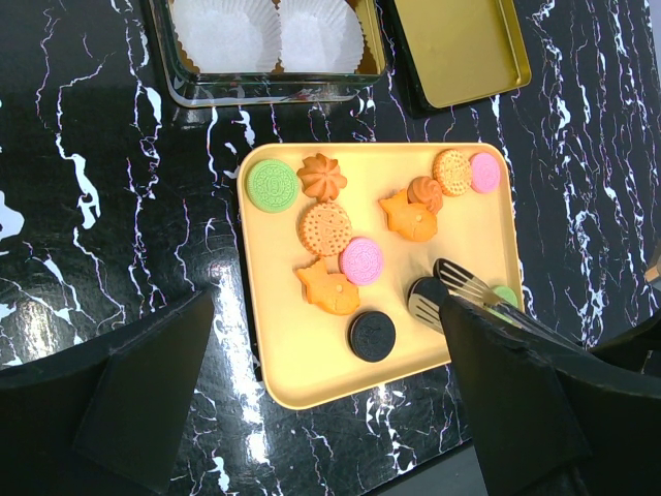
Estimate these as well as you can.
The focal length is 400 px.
* **larger camera distance the spot at (544,103) or the spot at (230,354):** spot at (544,103)
* **the yellow tray at pixel (310,367) z distance from camera (centimetres):** 34.7
* **the spot at (460,80) camera depth (centimetres):** 44.3
* **the spot at (489,30) range from camera (centimetres):** 46.7
* **the spot at (412,439) depth estimate (centimetres):** 39.7
* **the spot at (589,233) distance from viewpoint (centimetres):** 53.8
